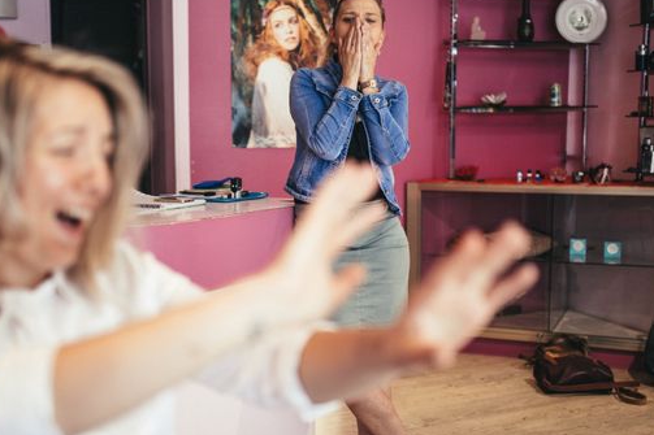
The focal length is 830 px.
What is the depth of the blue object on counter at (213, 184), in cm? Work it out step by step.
Opposite edges: (192, 185), (240, 181)
Real span ~ 17.9 cm
Apparent span = sqrt((240 - 192)**2 + (185 - 181)**2) = 48 px
Distance = focal length * real span / apparent span = 830 * 17.9 / 48 = 309.5 cm
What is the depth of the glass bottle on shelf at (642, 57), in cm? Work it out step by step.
Opposite edges: (642, 44), (640, 71)
Real span ~ 14.8 cm
Apparent span = sqrt((642 - 640)**2 + (71 - 44)**2) = 27 px
Distance = focal length * real span / apparent span = 830 * 14.8 / 27 = 455.0 cm
